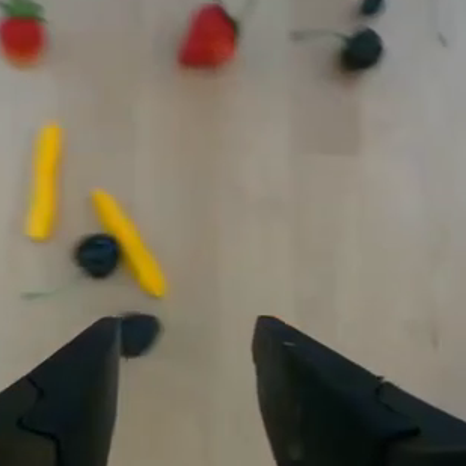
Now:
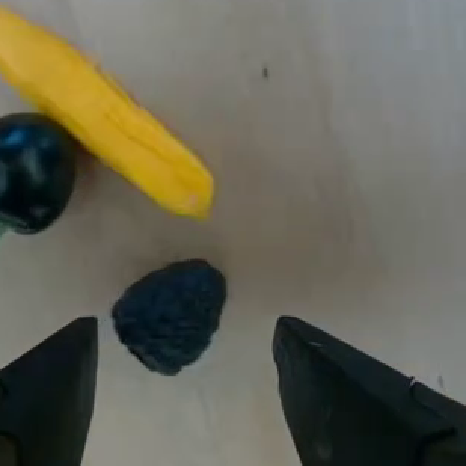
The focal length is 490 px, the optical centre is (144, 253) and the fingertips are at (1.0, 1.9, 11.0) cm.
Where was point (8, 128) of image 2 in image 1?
[100, 238]
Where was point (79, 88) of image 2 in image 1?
[128, 234]
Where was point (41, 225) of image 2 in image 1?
[100, 277]
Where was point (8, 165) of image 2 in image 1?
[96, 250]
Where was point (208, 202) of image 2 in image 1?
[164, 293]
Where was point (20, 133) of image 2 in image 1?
[105, 240]
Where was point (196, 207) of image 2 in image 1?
[159, 292]
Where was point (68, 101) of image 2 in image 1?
[122, 237]
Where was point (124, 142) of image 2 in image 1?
[139, 258]
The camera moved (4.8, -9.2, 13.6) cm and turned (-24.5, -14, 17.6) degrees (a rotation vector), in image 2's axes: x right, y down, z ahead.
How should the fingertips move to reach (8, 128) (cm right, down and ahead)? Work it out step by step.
Same point in image 1: (100, 238)
Lens distortion: small
With the camera's turn undone = (100, 238) rotated by (24.5, 14, -17.6) degrees = (184, 10)
Disparity in x = 184 - 8 = 176 px
Pixels from centre = 184 - 144 = 40 px
Depth = (focal length * move right - pixels from centre * move ahead) / disparity = (490 * 4.8 - 40 * 13.6) / 176 = (2352 - 544) / 176 = 1808 / 176 = 10.3 cm
Right of the camera = (x - centre x) * depth / focal length = (8 - 144) * 10.3 / 490 = -2.9 cm
Down from the camera = (y - centre y) * depth / focal length = (128 - 253) * 10.3 / 490 = -2.6 cm
Offset = (right, down, depth) - fingertips = (-2.9, -2.6, 10.3) - (1.0, 1.9, 11.0) = (-3.9, -4.5, -0.7) cm
Is that point where the fingertips would close? no
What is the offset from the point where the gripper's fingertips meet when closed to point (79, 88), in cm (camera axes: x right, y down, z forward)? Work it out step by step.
Same point in image 1: (128, 234)
Lens distortion: small
With the camera's turn undone = (128, 234) rotated by (24.5, 14, -17.6) degrees = (213, -7)
Disparity in x = 213 - 79 = 134 px
Pixels from centre = 213 - 144 = 69 px
Depth = (focal length * move right - pixels from centre * move ahead) / disparity = (490 * 4.8 - 69 * 13.6) / 134 = (2352 - 938.4) / 134 = 1413.6 / 134 = 10.5 cm
Right of the camera = (x - centre x) * depth / focal length = (79 - 144) * 10.5 / 490 = -1.4 cm
Down from the camera = (y - centre y) * depth / focal length = (88 - 253) * 10.5 / 490 = -3.5 cm
Offset = (right, down, depth) - fingertips = (-1.4, -3.5, 10.5) - (1.0, 1.9, 11.0) = (-2.4, -5.4, -0.5) cm
Is that point where the fingertips would close? no
